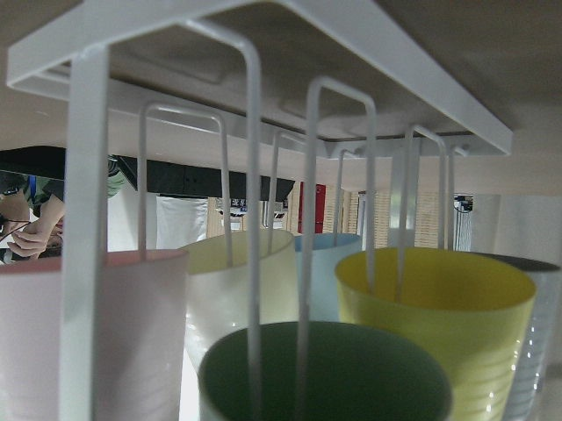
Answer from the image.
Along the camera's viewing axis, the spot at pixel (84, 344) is 103 millimetres out.
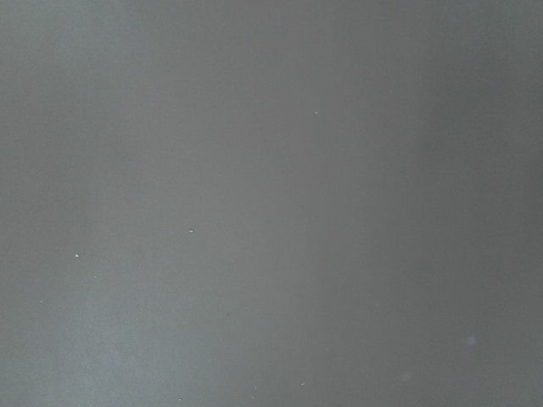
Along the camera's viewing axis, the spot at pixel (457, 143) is 331 millimetres out.
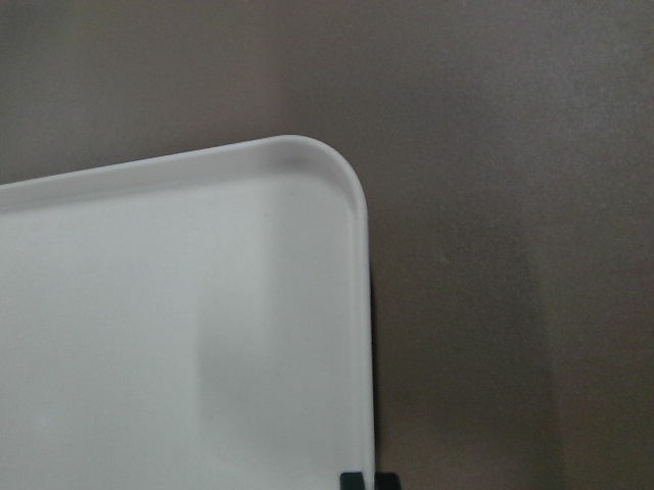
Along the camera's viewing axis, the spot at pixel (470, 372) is 178 millimetres out.
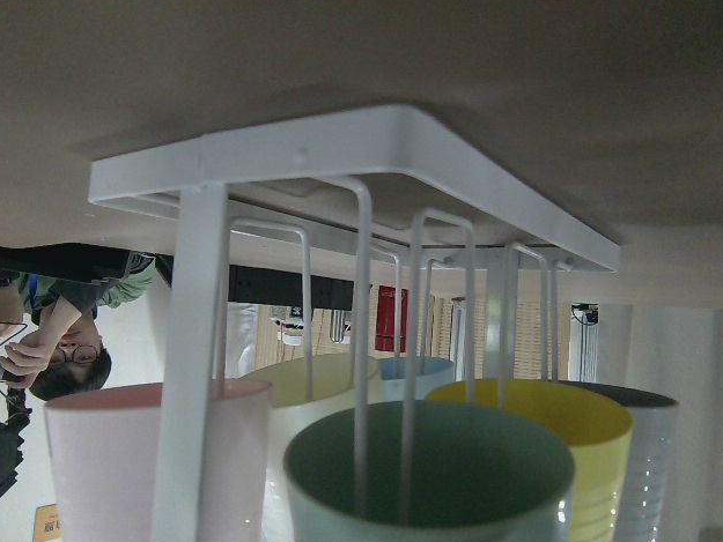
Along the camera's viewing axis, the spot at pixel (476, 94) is 108 millimetres out.
